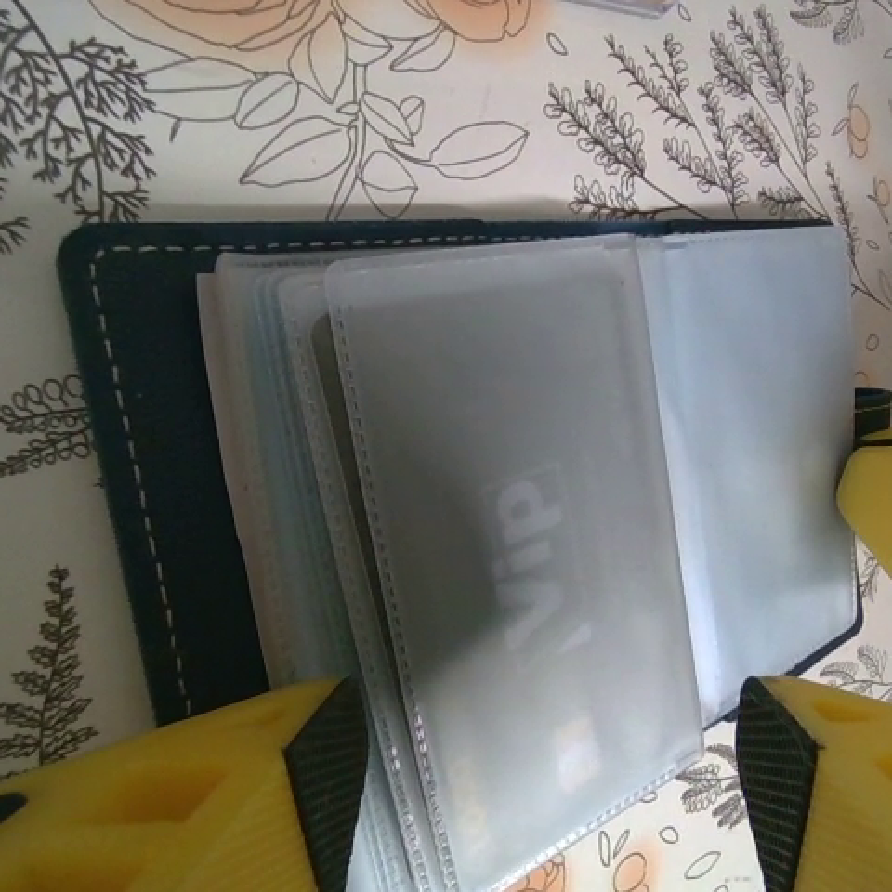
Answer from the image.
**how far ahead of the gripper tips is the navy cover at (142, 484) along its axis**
0.7 cm.

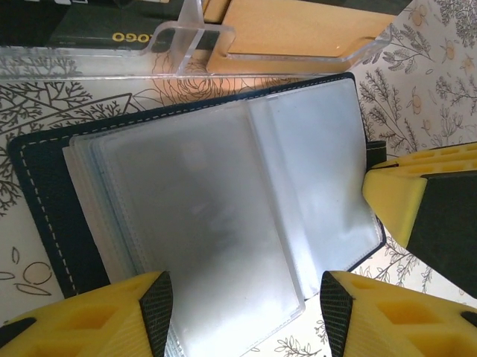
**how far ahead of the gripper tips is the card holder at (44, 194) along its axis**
0.9 cm.

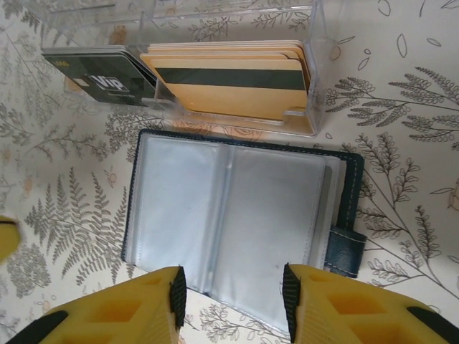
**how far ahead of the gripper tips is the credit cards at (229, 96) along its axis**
8.9 cm.

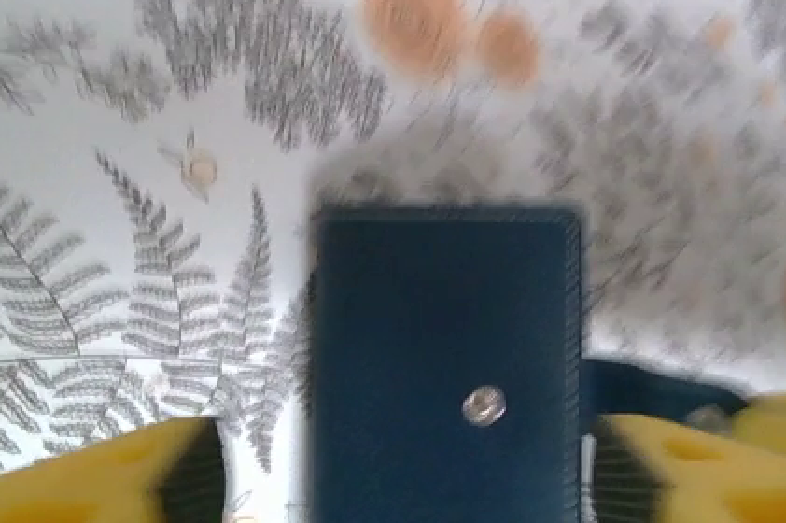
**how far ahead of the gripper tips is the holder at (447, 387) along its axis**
7.9 cm.

